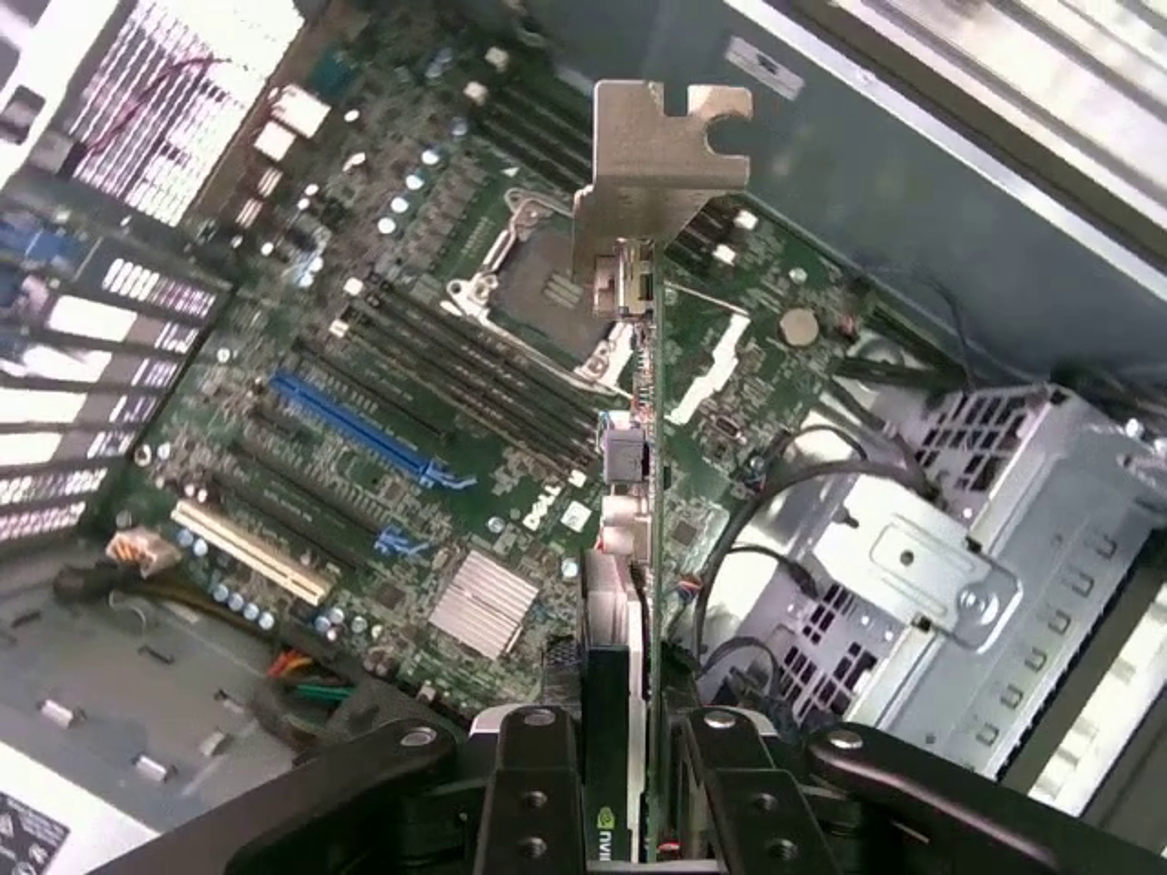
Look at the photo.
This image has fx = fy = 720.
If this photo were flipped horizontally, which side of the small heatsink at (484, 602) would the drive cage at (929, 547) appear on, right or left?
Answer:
left
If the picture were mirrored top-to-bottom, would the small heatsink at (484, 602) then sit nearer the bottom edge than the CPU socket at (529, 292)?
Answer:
no
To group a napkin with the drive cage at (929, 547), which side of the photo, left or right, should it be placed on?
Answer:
right
